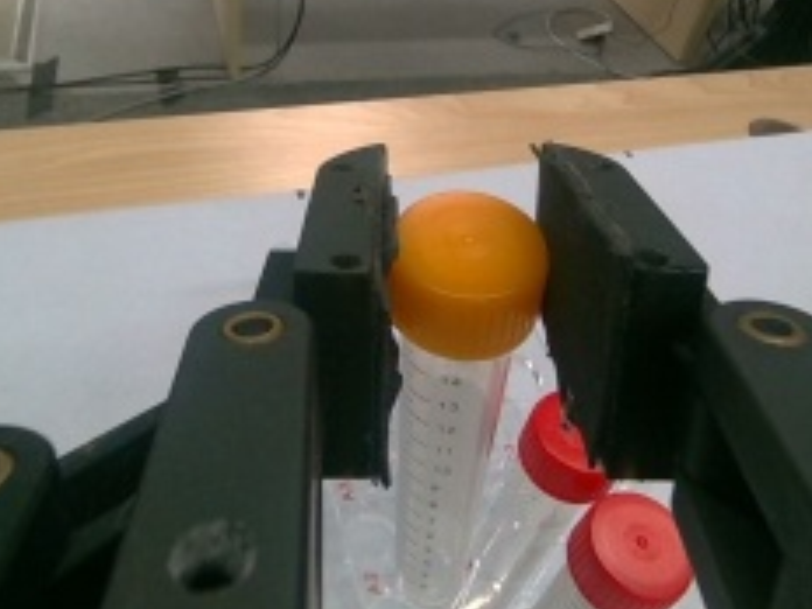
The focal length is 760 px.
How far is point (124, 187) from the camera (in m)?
0.406
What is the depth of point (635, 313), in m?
0.077
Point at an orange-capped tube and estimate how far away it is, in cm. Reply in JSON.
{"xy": [470, 267], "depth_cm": 9.9}
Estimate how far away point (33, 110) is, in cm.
148.6
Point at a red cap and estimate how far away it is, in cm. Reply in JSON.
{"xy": [551, 449], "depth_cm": 15.0}
